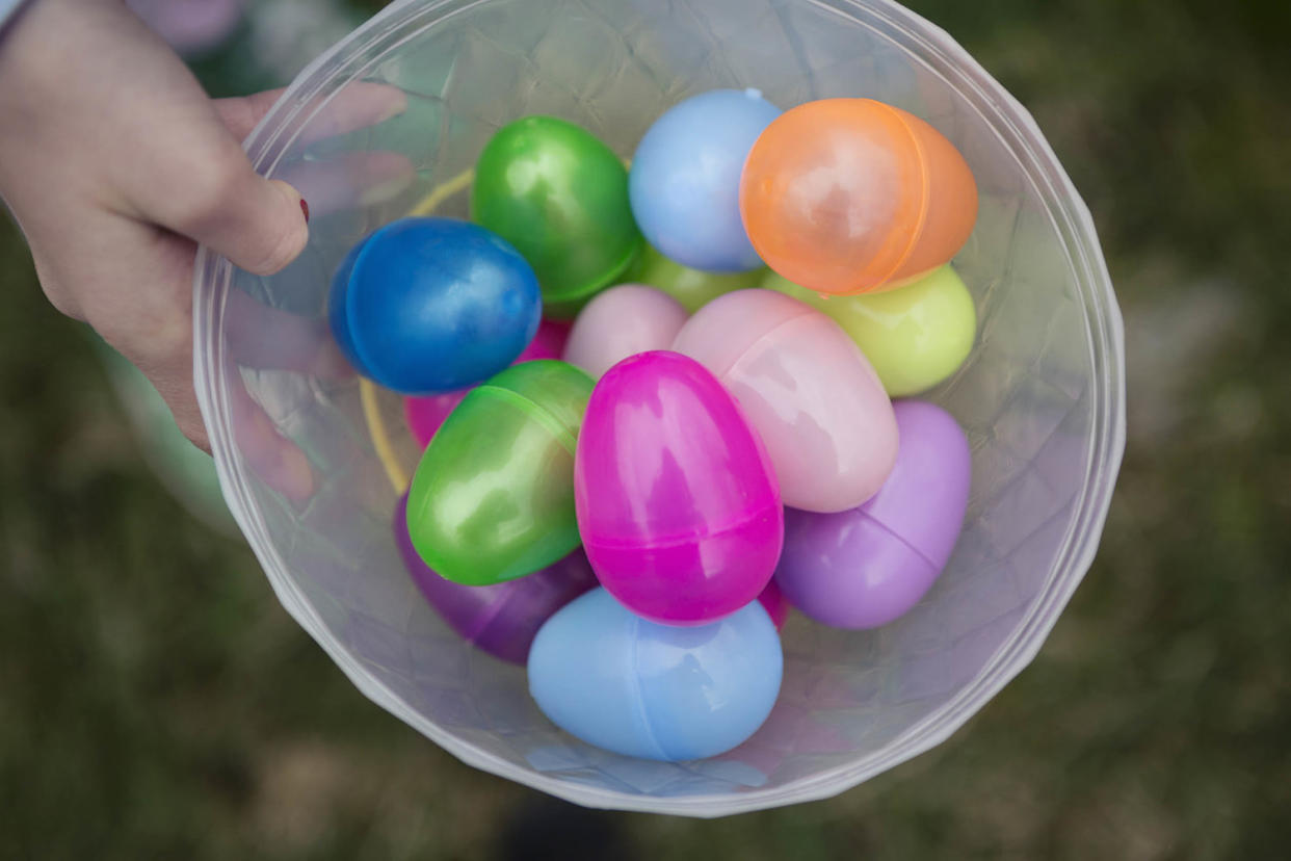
Determine whether the plastic easter egg located at x=676, y=493 is positioned at a distance of less than 10 centimetres from the camera.
1) No 2) Yes
Answer:
1
Kindly provide the distance between the lavender plastic egg located at x=881, y=529 and the dark blue plastic egg located at x=433, y=305.
1) 5.4 centimetres 2) 11.6 centimetres
Answer:
2
Measure the straight-line distance from the plastic easter egg located at x=676, y=493 to the orange plastic egg located at x=857, y=197.
1) 7.7 centimetres 2) 12.5 centimetres
Answer:
1
What's the camera depth reading for the orange plastic egg located at x=857, y=197?
1) 20.4 centimetres 2) 31.8 centimetres
Answer:
2
